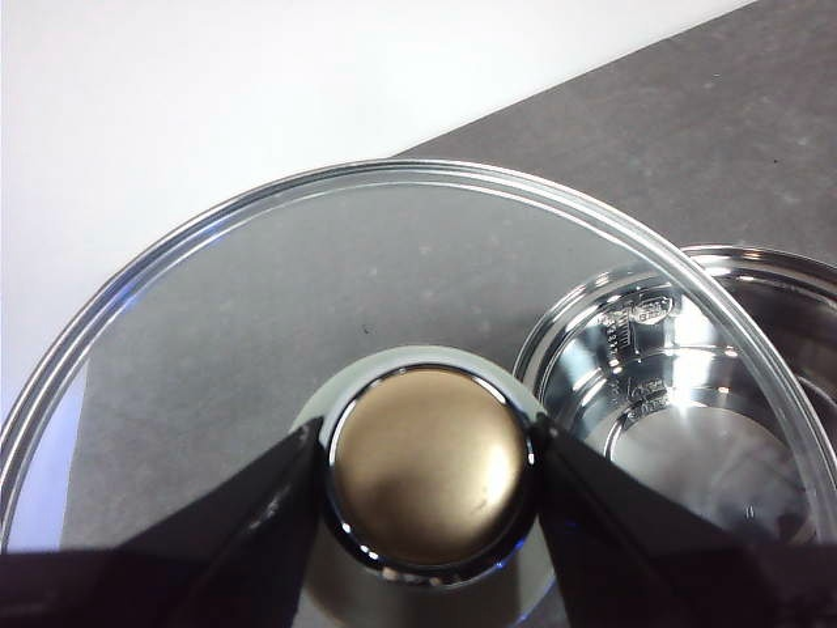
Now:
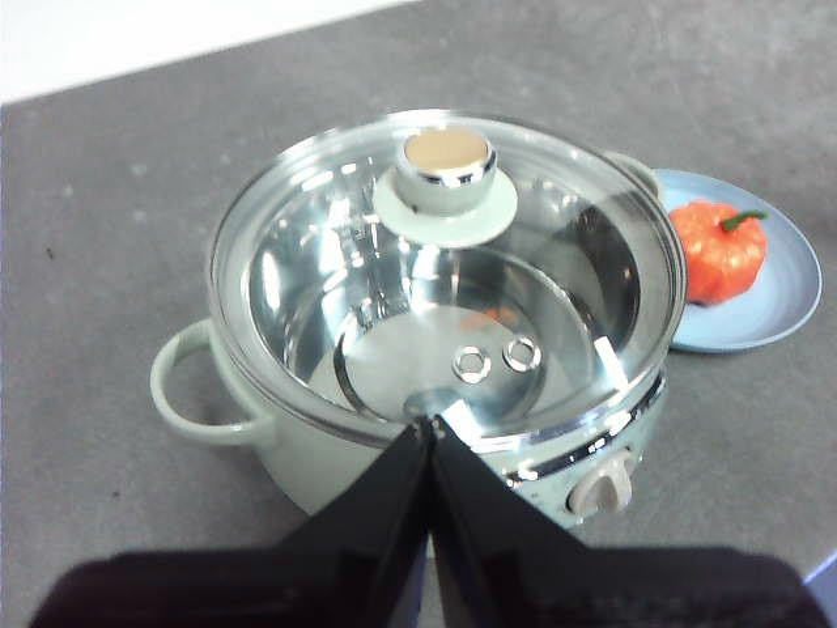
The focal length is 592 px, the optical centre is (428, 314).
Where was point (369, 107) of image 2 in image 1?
[628, 172]
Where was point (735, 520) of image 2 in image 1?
out of view
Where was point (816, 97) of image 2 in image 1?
out of view
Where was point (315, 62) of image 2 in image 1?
[574, 122]
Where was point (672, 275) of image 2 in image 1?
out of view
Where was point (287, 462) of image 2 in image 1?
hidden
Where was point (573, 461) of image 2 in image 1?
out of view
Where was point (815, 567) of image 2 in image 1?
out of view
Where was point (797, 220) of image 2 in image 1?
out of view
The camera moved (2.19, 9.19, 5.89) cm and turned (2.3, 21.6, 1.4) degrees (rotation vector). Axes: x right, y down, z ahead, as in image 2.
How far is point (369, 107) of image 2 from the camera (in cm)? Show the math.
In image 1: (628, 172)
Lens distortion: small
Corrected for the turn = (628, 172) rotated by (-2.3, -21.6, -1.4) degrees = (394, 202)
Shift in y = 202 - 107 = 95 px
Pixels from centre = 202 - 314 = -112 px
Depth = (focal length × move down - pixels from centre × move ahead) / shift = (592 × 9.19 - (-112) × 5.89) / 95 = (5440.48 - (-659.68)) / 95 = 6100.16 / 95 = 64.2 cm
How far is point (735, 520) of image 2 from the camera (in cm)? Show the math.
In image 1: out of view, so can't triangulate
Depth by eye ≈ 35.7 cm
